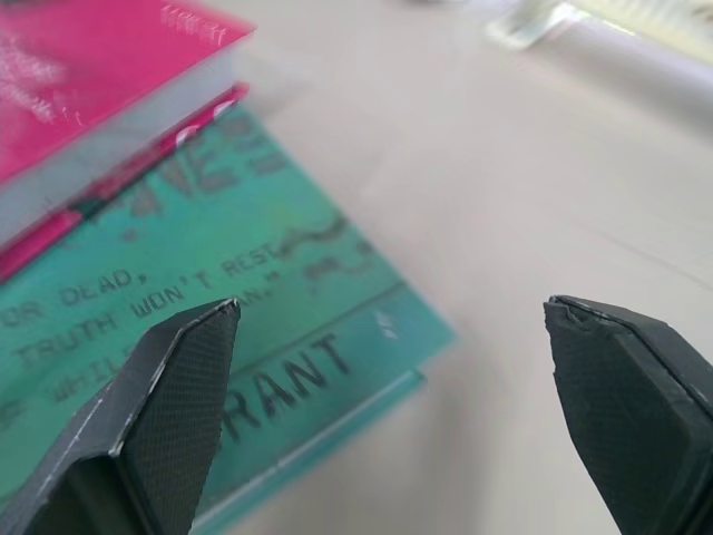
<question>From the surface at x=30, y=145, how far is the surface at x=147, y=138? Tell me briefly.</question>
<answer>Straight line: 1.7 in.</answer>
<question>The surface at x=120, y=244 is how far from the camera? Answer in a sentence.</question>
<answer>The surface at x=120, y=244 sits about 6.0 in away.</answer>
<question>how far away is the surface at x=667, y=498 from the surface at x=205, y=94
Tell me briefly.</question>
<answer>About 7.8 in.</answer>
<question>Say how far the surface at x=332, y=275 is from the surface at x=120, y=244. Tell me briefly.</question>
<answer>~3.0 in</answer>
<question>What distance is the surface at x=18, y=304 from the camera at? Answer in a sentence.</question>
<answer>The surface at x=18, y=304 sits about 5.3 in away.</answer>
